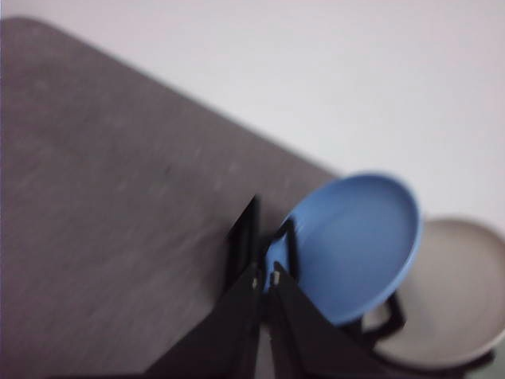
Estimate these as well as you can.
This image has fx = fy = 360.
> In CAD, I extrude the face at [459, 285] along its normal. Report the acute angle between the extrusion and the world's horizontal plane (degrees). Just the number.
27
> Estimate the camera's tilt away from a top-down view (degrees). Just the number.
65
